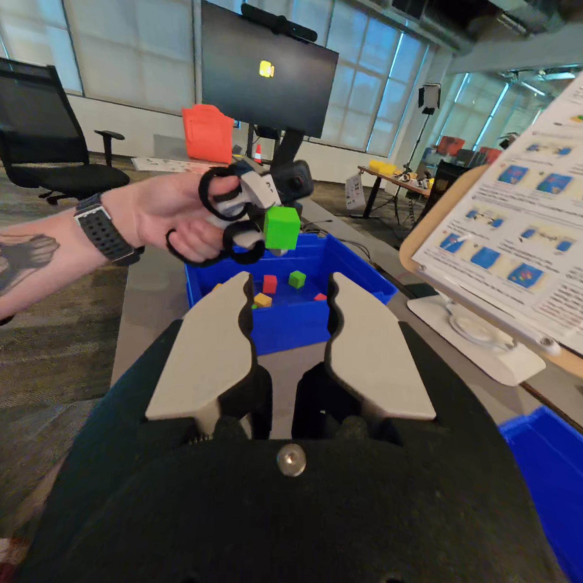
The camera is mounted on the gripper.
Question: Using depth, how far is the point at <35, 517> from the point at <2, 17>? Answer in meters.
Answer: 5.44 meters.

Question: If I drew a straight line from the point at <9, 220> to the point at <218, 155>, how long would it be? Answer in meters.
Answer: 1.72 meters.

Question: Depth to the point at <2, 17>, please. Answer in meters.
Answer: 2.93 meters.

